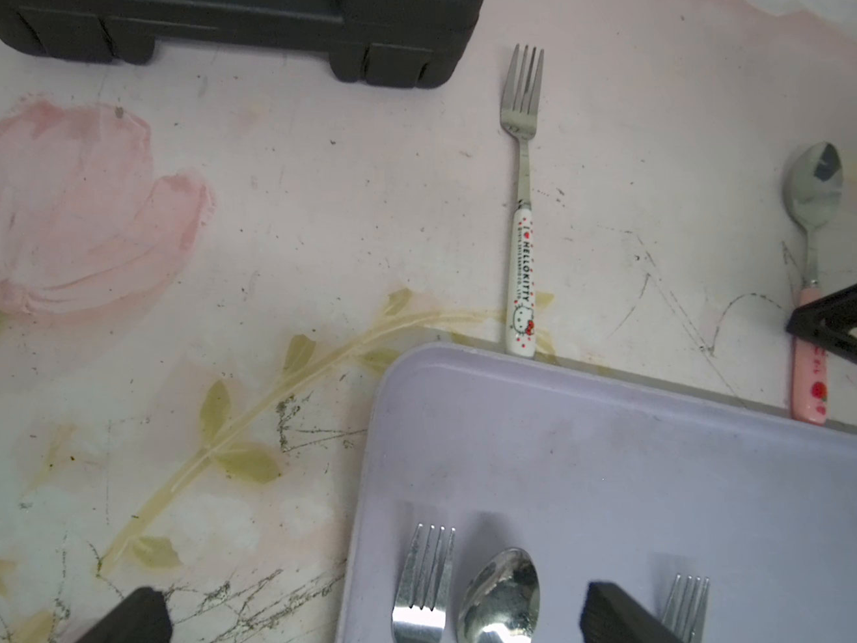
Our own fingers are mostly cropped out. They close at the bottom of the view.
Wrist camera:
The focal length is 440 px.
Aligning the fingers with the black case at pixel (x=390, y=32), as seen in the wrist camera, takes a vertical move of 0.127 m up.
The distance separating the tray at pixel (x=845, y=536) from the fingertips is 0.301 m.
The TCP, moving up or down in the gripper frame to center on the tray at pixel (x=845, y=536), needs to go 0.101 m down.
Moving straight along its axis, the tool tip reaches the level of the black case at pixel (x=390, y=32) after 0.198 m.
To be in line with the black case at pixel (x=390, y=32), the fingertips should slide 0.007 m right.
